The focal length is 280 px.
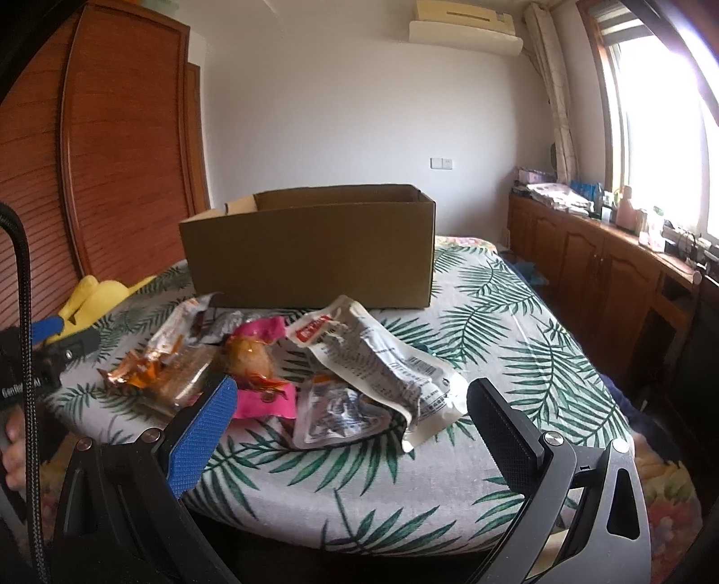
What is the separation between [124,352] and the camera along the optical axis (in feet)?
0.833

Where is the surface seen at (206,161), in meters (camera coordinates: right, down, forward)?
(-1.281, -1.201, 1.983)

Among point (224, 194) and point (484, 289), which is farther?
point (224, 194)

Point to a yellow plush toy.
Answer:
(90,296)

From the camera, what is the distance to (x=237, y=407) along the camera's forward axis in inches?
6.58

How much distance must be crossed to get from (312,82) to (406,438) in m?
2.318

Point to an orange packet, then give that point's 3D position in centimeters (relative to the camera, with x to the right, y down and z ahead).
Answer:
(144, 370), at (-18.3, 6.4, 18.7)

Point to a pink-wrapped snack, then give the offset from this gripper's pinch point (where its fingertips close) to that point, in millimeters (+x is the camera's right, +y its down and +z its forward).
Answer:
(255,354), offset (-78, 9, 80)

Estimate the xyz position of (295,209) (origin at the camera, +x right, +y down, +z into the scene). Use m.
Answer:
(-0.058, -0.091, 0.269)

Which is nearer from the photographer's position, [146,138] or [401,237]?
[401,237]

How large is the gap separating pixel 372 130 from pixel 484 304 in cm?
195.9

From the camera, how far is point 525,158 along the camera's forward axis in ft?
5.676

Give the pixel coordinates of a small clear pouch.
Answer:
[337,413]

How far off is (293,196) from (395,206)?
0.295 m

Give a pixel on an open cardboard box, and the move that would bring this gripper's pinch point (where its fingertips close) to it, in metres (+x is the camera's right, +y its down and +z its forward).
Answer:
(310, 265), offset (-0.047, -0.072, 0.172)

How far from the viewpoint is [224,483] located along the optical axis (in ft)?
0.438

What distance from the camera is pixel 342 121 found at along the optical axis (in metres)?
1.792

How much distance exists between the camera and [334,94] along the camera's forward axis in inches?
66.25

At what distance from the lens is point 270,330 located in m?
0.248

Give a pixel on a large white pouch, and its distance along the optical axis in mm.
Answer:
(382, 359), 201 mm

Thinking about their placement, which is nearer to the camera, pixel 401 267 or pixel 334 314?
pixel 334 314

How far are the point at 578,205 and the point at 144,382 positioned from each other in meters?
1.904

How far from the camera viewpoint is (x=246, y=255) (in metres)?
0.301
